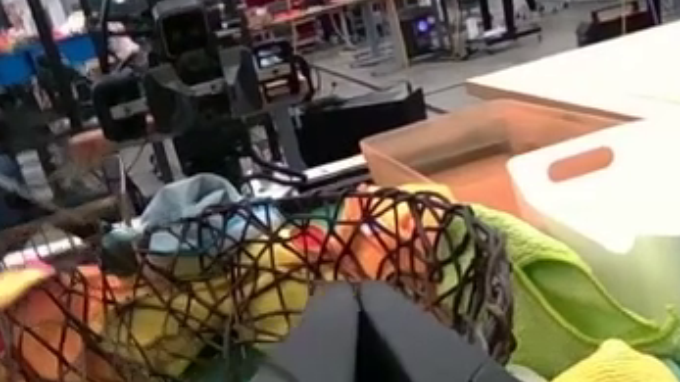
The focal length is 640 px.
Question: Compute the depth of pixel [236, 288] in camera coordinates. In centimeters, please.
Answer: 47.4 centimeters, roughly.

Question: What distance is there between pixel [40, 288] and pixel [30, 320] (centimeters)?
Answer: My estimate is 2.1 centimeters.

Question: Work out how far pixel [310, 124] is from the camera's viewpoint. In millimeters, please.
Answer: I'd say 3042 millimeters.

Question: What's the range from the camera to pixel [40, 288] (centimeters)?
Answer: Roughly 40.4 centimeters.

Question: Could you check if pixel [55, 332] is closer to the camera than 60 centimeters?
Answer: yes

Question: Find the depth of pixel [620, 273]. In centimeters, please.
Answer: Close to 39.2 centimeters.

